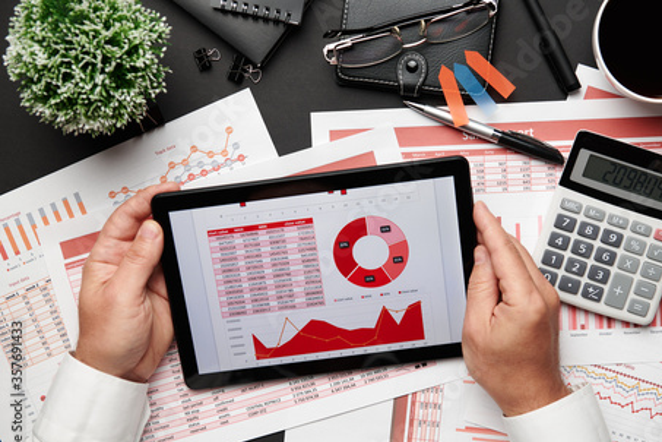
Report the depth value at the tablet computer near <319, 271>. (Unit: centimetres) 59.8cm.
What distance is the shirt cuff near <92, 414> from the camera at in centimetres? 57.6cm.
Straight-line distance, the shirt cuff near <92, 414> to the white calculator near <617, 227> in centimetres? 44.5cm.
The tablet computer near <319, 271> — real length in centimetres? 25.1cm.
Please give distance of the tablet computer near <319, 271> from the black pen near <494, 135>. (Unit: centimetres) 18.3cm.
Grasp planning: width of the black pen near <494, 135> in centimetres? 1.1cm.
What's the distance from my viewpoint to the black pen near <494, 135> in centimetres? 60.5cm.
